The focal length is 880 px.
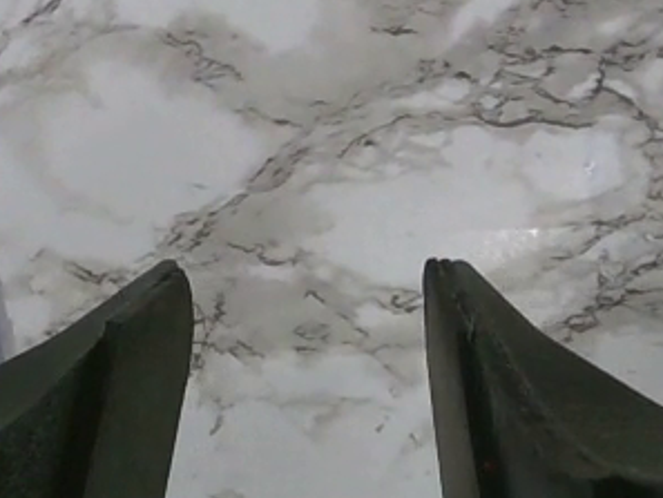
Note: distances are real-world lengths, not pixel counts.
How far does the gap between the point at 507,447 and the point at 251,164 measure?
0.26 m

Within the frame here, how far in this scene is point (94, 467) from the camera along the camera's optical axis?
9.1cm

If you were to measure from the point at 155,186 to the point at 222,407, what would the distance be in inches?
3.51

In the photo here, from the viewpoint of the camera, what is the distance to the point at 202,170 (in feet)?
1.11

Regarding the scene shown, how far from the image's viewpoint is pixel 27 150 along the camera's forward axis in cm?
37.6

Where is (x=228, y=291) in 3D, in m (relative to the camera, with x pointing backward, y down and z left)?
(-0.333, 0.015, 0.038)

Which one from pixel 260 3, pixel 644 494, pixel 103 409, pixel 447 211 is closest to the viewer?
pixel 644 494

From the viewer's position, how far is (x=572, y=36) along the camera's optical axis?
274 mm

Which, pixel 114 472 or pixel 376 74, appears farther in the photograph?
pixel 376 74

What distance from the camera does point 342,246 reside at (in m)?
0.31

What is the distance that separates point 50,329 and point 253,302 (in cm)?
10.0

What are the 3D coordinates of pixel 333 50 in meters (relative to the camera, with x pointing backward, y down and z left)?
(-0.311, -0.072, -0.001)

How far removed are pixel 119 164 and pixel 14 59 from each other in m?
0.07

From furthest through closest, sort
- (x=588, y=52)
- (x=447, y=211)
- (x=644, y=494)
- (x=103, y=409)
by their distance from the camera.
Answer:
(x=447, y=211) → (x=588, y=52) → (x=103, y=409) → (x=644, y=494)

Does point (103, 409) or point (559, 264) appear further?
point (559, 264)

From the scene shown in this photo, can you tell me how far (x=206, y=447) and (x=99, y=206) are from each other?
0.347ft

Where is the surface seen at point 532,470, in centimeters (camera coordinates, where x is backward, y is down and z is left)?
(-6.8, 1.7, -1.5)

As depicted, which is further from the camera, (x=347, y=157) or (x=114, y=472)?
(x=347, y=157)

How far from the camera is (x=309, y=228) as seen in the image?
31.7 centimetres

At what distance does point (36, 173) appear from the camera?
1.227 ft

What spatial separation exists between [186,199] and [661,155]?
6.90 inches

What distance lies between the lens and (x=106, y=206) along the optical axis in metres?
0.36

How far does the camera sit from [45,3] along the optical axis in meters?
0.37
